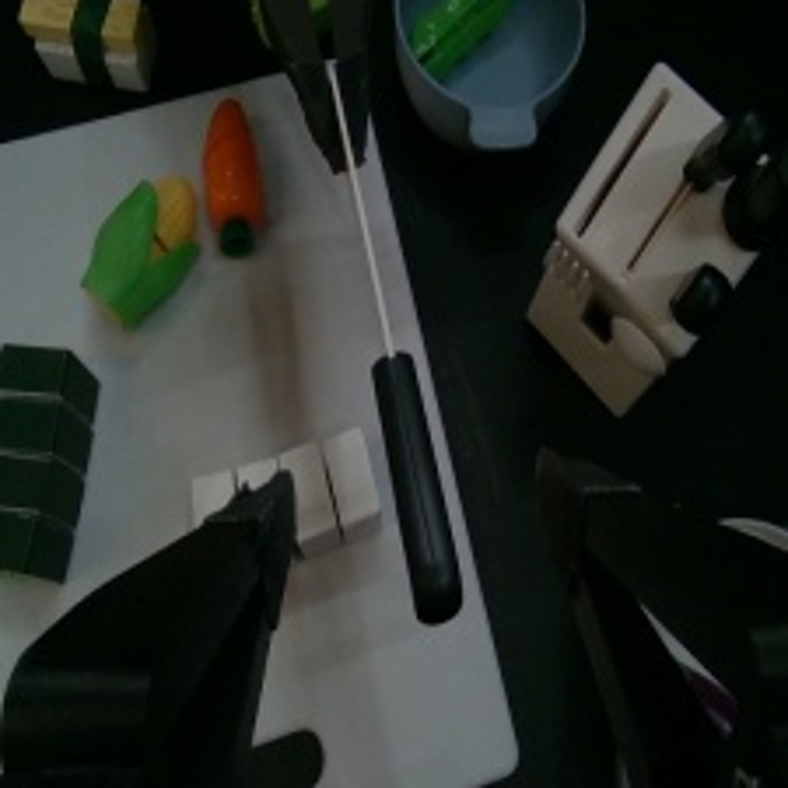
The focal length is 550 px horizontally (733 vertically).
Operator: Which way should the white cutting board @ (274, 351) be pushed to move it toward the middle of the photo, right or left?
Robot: right
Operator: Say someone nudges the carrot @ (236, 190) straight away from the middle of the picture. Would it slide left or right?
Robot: left
